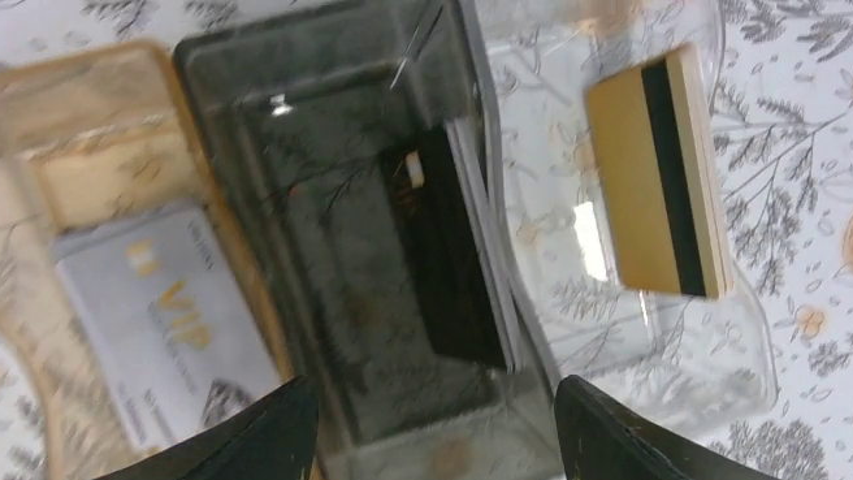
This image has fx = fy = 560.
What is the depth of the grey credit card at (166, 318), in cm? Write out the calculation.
True span: about 5.9 cm
Edges: (94, 350), (237, 287)
Apparent span = sqrt((237 - 94)^2 + (350 - 287)^2) = 156 px
Depth = focal length * true span / apparent span = 560 * 5.9 / 156 = 21.2 cm
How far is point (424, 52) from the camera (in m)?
0.201
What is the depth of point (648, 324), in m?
0.259
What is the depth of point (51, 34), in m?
0.197
